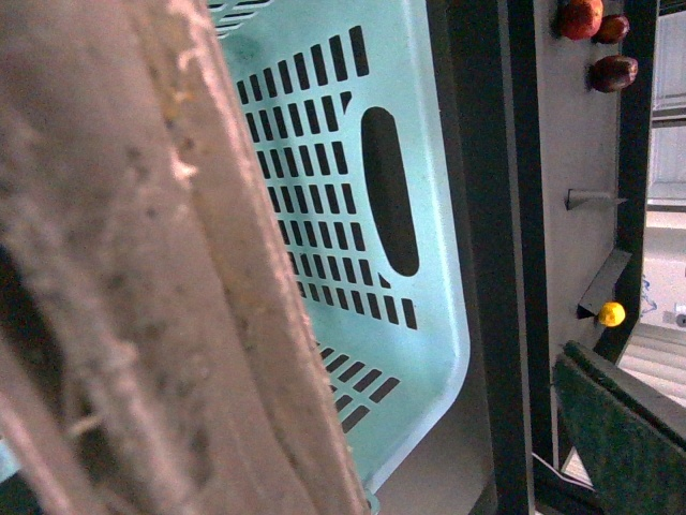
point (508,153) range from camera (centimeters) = 57.2
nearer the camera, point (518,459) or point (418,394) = point (418,394)
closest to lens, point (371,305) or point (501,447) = point (371,305)
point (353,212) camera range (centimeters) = 29.7
